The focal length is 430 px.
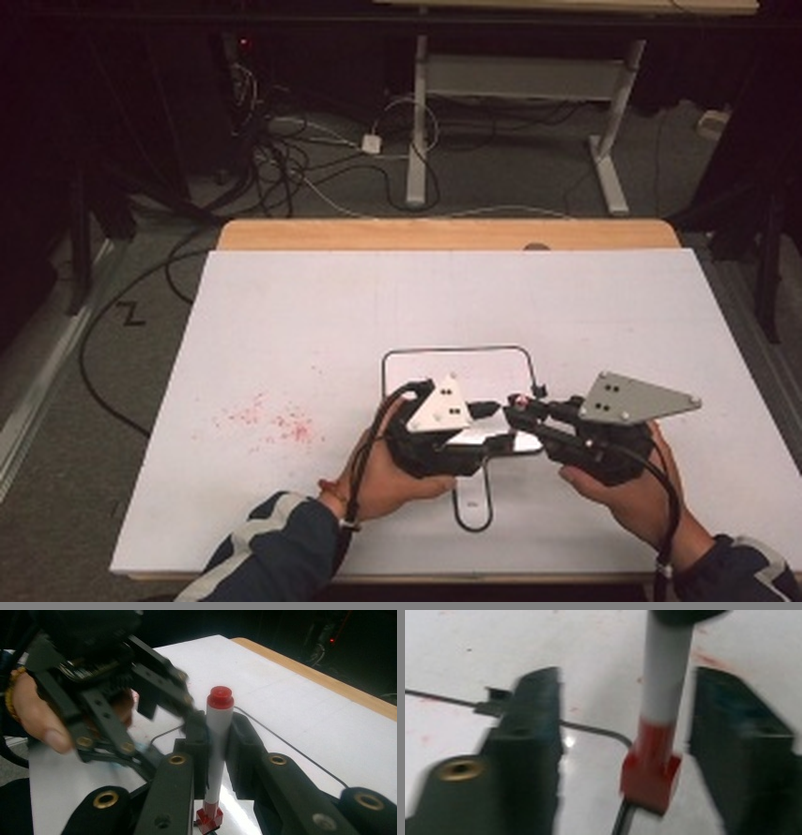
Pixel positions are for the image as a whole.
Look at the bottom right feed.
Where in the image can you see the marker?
[662,706]

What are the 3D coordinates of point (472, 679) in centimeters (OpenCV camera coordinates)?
(-7.9, -2.6, 25.8)

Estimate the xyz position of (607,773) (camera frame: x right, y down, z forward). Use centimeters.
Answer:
(0.2, 2.4, 20.1)

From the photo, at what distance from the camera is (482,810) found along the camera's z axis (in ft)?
0.21

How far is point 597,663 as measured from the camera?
265mm

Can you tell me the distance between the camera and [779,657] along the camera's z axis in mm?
266

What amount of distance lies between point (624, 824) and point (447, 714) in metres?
0.12

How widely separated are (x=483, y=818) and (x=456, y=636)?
25.1 cm

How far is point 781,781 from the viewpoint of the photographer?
72 mm

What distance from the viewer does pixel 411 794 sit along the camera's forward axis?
195mm

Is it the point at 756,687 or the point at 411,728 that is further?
the point at 756,687

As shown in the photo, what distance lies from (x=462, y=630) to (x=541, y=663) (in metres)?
0.07

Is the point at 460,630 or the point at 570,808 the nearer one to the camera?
the point at 570,808

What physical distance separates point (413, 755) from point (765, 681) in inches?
7.82

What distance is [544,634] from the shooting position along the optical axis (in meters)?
0.29

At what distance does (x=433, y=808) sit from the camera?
2.58 inches

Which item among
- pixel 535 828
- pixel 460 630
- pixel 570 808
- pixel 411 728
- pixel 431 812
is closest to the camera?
pixel 431 812

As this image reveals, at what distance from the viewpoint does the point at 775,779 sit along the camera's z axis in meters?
0.07
